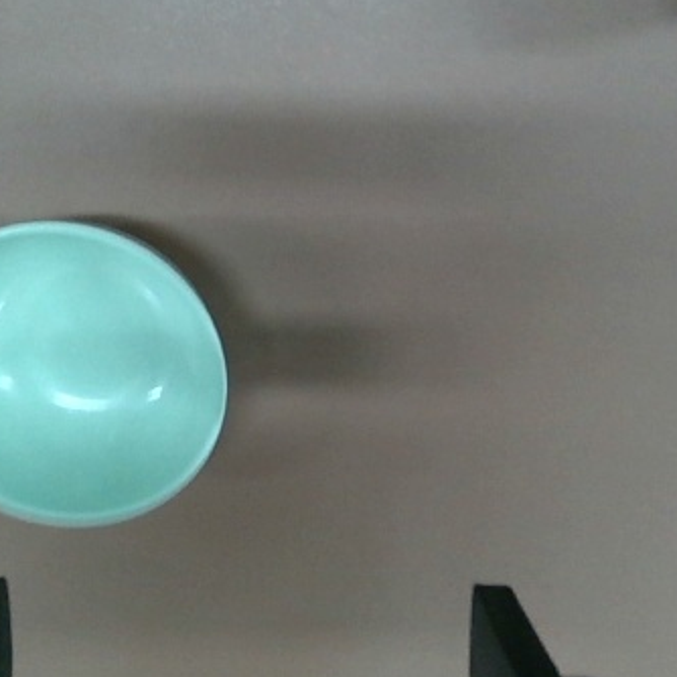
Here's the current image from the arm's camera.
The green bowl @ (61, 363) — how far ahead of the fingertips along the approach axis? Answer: About 8.1 in.
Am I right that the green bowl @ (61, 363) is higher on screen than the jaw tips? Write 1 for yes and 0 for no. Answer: 1.
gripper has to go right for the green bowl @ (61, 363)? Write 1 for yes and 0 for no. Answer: 0
